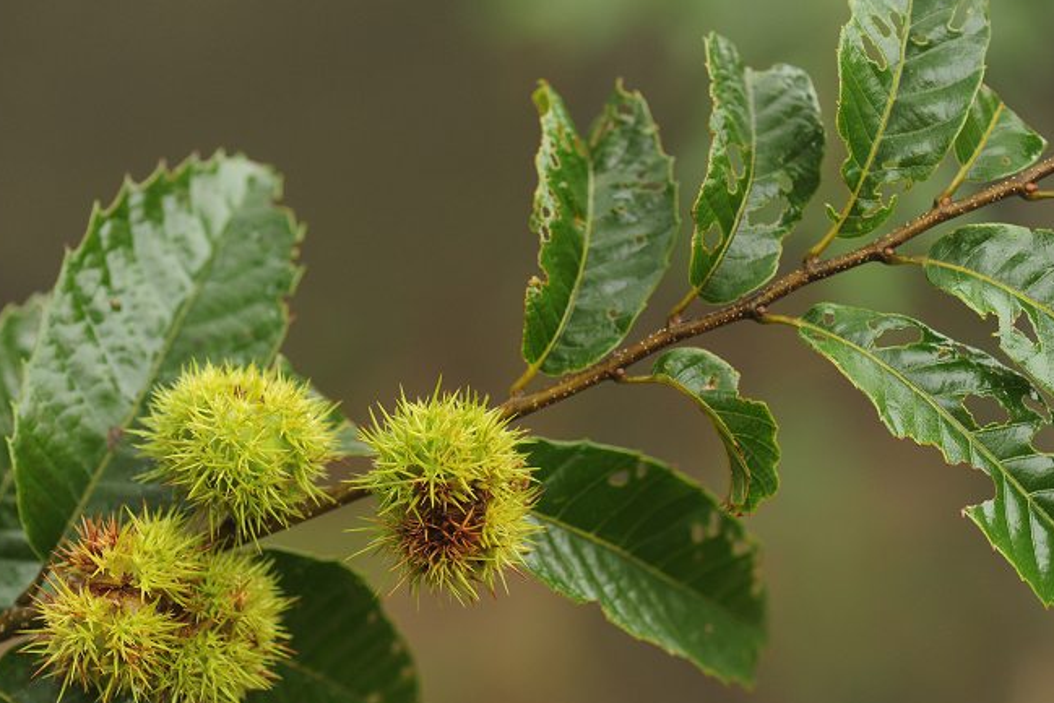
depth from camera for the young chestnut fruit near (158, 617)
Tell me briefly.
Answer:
The young chestnut fruit near (158, 617) sits 16 cm from the camera.
